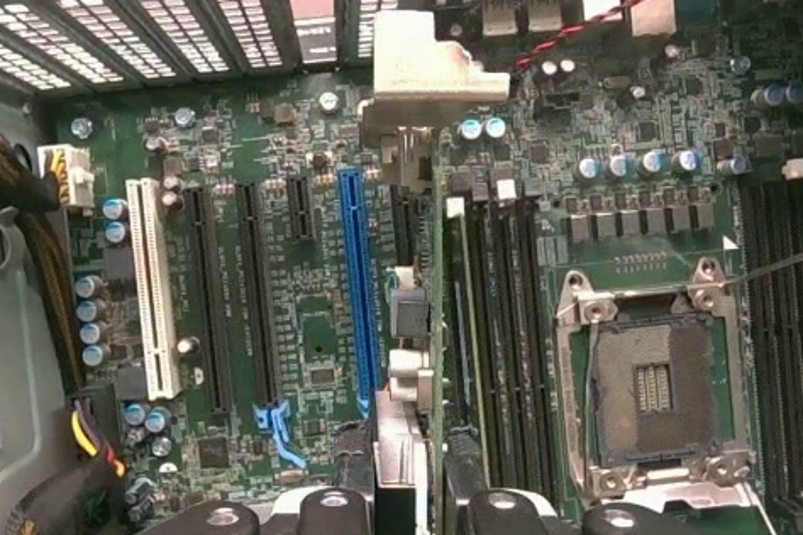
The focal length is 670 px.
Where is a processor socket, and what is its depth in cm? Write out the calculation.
Pixel: (654, 386)
Opposite edges: (642, 291), (661, 486)
Size in the image = √((661 - 642)² + (486 - 291)²) = 196 px
Physical size ≈ 8.0 cm
Depth = focal length × physical size / size in the image = 670 × 8.0 / 196 = 27.3 cm
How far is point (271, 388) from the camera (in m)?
0.260
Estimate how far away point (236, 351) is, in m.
0.269
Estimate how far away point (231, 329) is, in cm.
26.9
